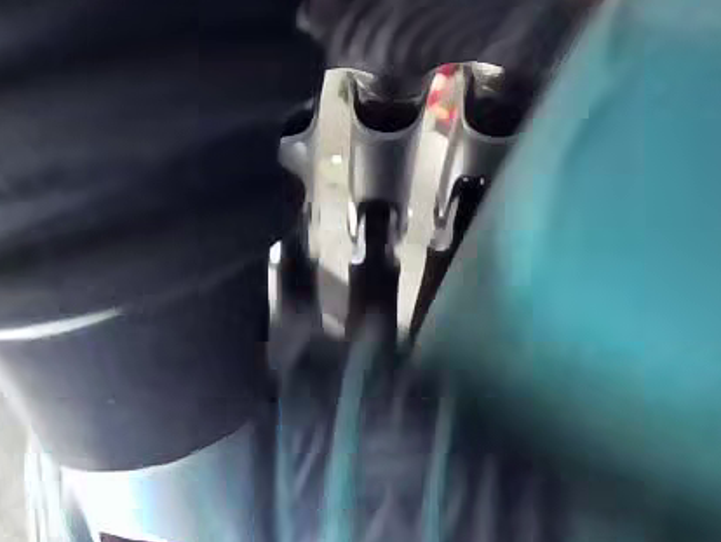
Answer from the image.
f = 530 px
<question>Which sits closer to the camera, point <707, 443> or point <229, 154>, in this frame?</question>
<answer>Point <229, 154></answer>
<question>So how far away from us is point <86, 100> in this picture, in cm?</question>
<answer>6.0 centimetres</answer>
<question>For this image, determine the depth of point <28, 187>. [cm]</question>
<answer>5.5 centimetres</answer>
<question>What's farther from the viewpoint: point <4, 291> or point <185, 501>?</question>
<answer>Point <185, 501></answer>
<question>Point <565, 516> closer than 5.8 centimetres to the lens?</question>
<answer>No</answer>
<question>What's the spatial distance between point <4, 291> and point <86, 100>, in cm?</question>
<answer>2.4 centimetres</answer>
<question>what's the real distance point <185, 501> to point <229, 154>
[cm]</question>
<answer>6.7 centimetres</answer>
